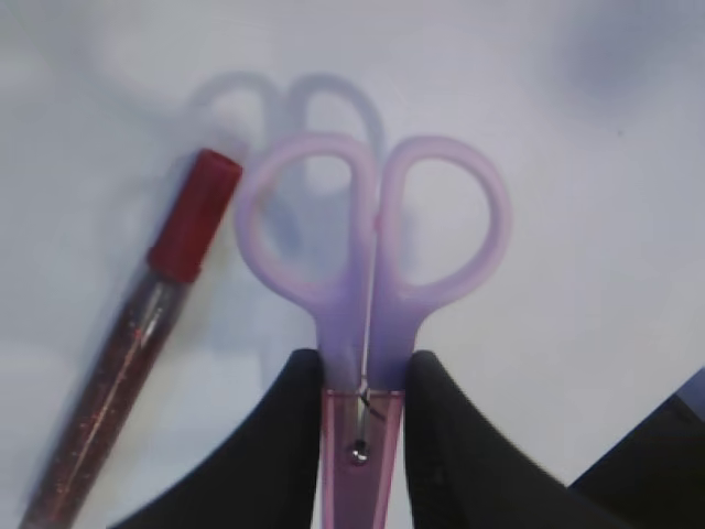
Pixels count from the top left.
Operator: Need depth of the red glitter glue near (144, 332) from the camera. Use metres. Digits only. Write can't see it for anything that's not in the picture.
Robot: 0.141
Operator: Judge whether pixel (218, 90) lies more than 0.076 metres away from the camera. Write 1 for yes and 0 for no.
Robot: 1
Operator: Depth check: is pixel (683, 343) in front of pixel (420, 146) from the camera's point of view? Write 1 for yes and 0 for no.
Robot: 0
